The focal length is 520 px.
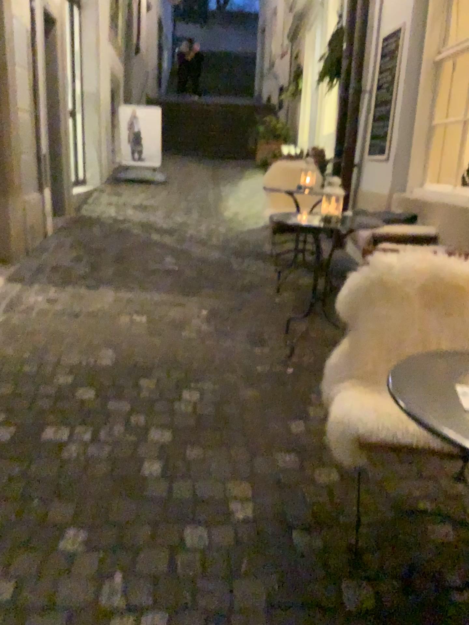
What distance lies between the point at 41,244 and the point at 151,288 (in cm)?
132

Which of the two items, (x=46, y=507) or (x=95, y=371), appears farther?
(x=95, y=371)

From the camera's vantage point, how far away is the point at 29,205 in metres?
4.07

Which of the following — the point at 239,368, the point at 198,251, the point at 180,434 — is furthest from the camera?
the point at 198,251

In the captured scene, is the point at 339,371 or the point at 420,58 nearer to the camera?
the point at 339,371

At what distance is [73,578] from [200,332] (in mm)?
1745

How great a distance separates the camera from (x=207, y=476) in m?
1.93

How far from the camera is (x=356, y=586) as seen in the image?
1.50 meters

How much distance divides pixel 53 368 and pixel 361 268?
5.15 ft

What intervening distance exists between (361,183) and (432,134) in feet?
3.23

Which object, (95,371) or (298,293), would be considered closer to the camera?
(95,371)

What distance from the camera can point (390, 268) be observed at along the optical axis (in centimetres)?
171

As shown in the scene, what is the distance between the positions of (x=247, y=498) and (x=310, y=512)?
0.22 metres

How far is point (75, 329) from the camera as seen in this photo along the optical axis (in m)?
2.95

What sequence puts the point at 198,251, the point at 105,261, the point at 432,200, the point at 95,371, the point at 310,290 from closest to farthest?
the point at 95,371 < the point at 310,290 < the point at 432,200 < the point at 105,261 < the point at 198,251

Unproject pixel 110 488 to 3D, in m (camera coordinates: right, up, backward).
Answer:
(-0.43, -0.64, -1.82)

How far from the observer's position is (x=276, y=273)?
13.8ft

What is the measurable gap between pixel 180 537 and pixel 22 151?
330cm

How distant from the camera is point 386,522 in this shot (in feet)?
5.76

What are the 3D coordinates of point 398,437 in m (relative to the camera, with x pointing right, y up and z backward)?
(0.44, -0.35, -1.40)

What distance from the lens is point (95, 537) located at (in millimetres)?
1622

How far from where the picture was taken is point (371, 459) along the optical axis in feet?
6.17

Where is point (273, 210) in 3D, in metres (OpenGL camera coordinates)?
(0.36, 0.86, -4.67)
